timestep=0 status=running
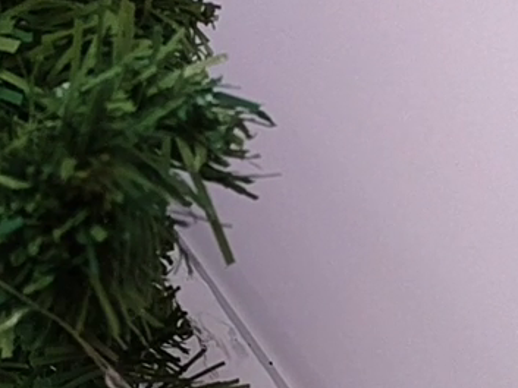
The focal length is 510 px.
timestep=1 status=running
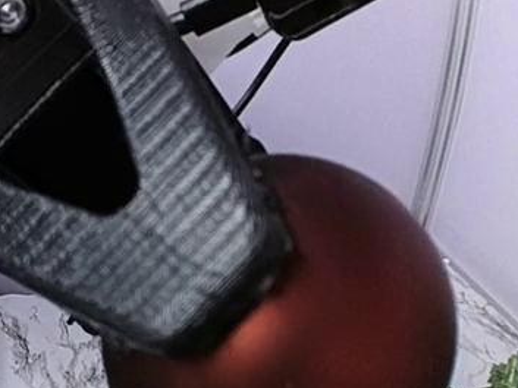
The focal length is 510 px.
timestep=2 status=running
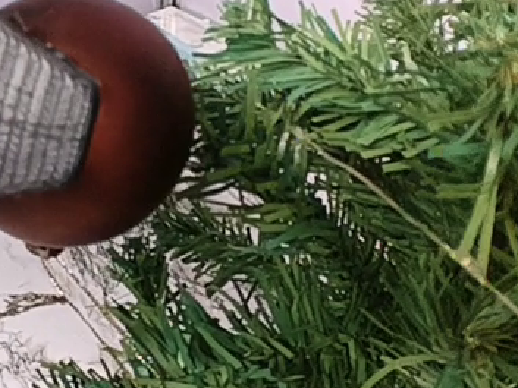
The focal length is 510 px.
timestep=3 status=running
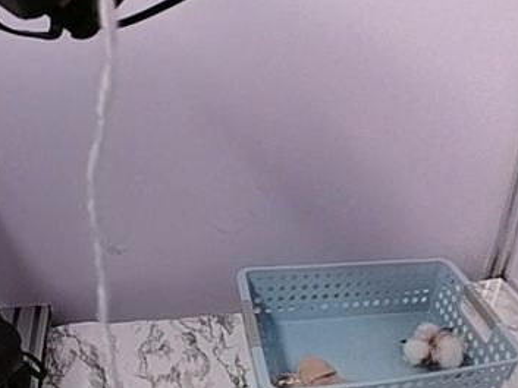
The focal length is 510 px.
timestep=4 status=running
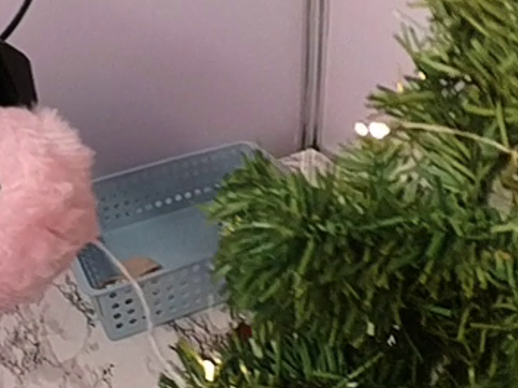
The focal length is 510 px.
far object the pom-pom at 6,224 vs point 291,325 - point 291,325
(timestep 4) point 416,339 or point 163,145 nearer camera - point 416,339
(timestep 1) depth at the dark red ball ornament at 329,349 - 0.046 m
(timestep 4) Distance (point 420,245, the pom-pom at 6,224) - 0.108 m
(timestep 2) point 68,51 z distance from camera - 0.071 m
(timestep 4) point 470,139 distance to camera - 0.138 m
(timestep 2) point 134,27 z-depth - 0.080 m
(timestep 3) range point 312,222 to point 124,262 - 0.259 m
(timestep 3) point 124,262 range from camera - 0.640 m
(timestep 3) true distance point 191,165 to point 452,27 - 0.400 m
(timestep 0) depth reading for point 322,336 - 0.577 m
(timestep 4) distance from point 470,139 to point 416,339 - 0.064 m
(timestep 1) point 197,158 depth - 0.050 m
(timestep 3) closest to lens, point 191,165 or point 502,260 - point 191,165
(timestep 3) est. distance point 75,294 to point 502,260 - 0.689 m
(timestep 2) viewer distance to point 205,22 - 0.747 m
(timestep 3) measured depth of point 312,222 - 0.692 m
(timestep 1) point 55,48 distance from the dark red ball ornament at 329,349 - 0.066 m
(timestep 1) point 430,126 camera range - 0.822 m
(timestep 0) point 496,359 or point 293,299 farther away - point 293,299
